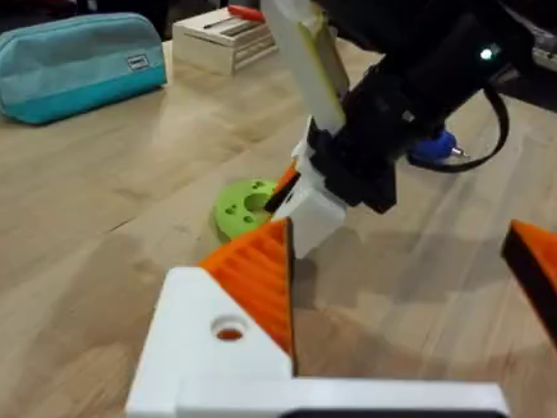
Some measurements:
[request] For this image, determine the depth of the pale wooden box at column 217, row 35. Tell me briefly.
[reply] 71 cm, roughly.
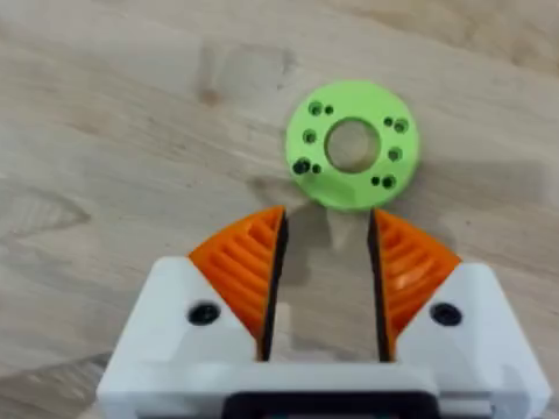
[request] For this image, determine the depth of the point at column 181, row 374. Tell me briefly.
[reply] 10 cm, roughly.
